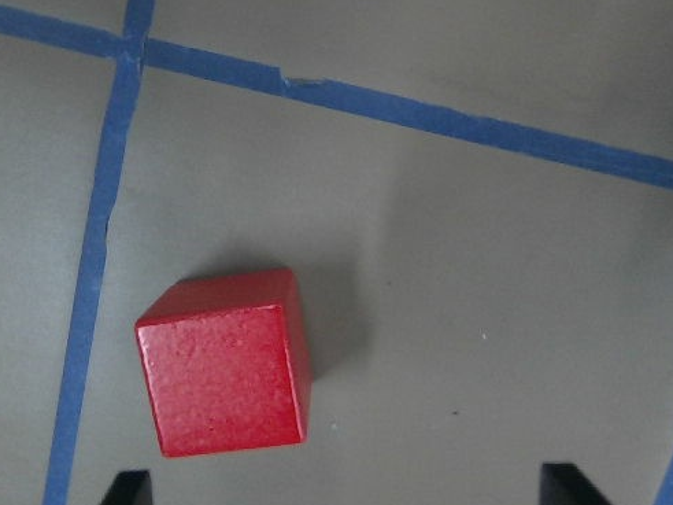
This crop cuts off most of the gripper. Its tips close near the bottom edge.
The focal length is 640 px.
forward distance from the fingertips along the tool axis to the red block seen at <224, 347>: 4.3 centimeters
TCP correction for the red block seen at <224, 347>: Left 3.5 centimeters / up 2.4 centimeters
